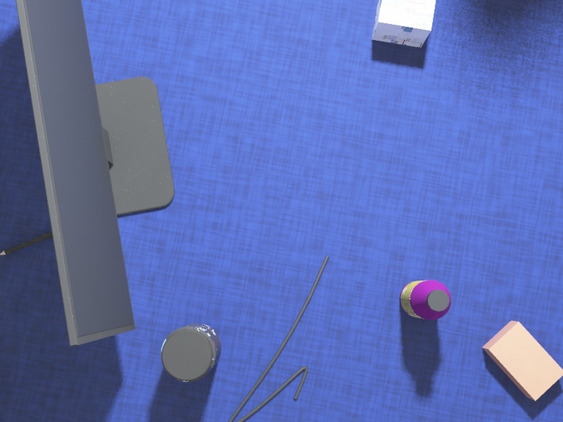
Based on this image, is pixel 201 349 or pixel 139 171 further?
pixel 139 171

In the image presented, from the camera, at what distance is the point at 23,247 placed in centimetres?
136.8

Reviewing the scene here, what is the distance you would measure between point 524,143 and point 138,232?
652 mm

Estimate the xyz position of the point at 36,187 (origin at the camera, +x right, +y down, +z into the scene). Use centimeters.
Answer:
(-40.1, -3.9, 138.3)

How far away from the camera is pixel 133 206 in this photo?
4.496ft

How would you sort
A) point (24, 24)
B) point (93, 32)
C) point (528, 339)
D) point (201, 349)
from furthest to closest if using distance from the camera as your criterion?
point (93, 32) > point (528, 339) > point (201, 349) > point (24, 24)

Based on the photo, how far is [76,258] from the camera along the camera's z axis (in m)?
0.952

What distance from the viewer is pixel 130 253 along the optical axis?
4.505ft

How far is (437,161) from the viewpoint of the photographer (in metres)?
1.390

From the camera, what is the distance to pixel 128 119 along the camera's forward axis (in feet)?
4.540

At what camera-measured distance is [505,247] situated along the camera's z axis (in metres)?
1.377

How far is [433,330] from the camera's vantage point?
4.474 feet

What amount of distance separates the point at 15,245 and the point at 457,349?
736 millimetres

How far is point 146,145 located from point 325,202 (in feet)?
1.006

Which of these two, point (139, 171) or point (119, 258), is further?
point (139, 171)

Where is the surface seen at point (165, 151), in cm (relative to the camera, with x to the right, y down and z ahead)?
(-18.9, -9.7, 137.9)

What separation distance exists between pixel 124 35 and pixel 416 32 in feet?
1.578
